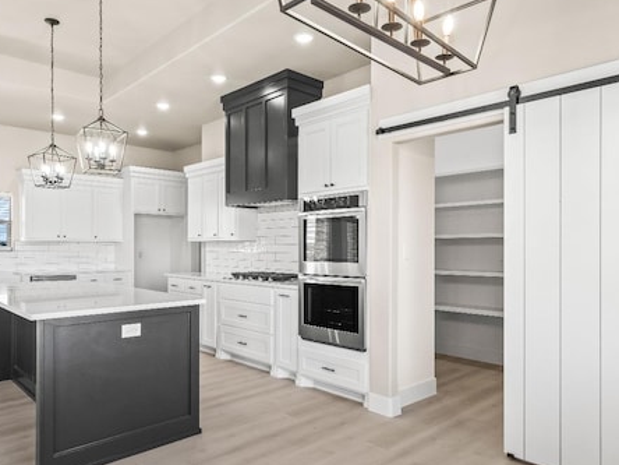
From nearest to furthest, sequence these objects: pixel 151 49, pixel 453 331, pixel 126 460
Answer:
pixel 126 460
pixel 151 49
pixel 453 331

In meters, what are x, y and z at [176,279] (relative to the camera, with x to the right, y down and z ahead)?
(-1.72, 0.61, 6.13)

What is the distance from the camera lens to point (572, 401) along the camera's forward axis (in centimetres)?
278

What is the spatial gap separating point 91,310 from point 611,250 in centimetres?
280

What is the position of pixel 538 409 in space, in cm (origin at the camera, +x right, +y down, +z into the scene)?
(132, 103, 290)

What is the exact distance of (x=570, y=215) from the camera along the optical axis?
2807 millimetres

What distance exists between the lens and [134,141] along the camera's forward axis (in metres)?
7.77

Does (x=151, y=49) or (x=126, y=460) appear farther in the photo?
(x=151, y=49)

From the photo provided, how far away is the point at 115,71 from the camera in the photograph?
5562 millimetres

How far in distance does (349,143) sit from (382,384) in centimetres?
194

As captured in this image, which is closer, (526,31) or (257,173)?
(526,31)

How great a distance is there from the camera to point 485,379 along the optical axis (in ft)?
15.9

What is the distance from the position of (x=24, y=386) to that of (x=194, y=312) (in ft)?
5.66

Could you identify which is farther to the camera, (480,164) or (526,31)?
(480,164)

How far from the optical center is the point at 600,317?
2.69m

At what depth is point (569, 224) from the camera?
2.81 m

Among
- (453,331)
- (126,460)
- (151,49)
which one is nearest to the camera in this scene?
(126,460)

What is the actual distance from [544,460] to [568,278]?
1.05m

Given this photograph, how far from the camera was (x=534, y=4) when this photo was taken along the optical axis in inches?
120

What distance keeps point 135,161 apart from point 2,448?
5845 mm

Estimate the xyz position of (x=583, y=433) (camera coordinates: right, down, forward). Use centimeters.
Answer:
(148, 109, 273)

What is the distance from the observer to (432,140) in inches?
170

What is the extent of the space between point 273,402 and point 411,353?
47.4 inches
